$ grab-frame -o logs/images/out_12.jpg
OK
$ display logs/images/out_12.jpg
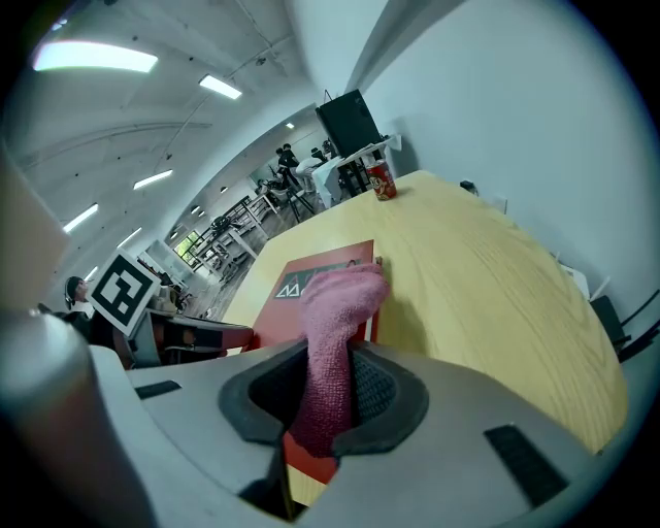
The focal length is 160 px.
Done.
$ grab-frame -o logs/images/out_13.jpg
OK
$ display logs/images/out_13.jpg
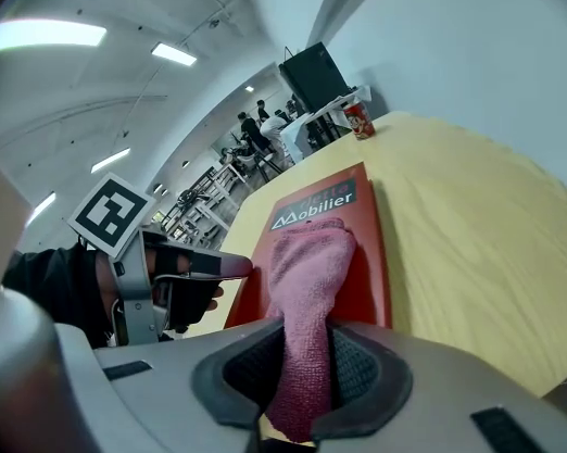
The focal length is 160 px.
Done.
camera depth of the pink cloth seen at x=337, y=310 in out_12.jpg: 104 mm
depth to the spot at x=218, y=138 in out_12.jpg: 2975 mm
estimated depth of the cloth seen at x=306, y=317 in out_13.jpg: 90 mm
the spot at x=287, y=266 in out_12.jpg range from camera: 284 mm
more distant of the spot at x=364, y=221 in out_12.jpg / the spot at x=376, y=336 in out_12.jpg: The spot at x=364, y=221 in out_12.jpg
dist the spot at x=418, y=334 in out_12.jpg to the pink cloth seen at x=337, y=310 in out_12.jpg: 93 mm
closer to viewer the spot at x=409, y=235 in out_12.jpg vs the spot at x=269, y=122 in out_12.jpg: The spot at x=409, y=235 in out_12.jpg
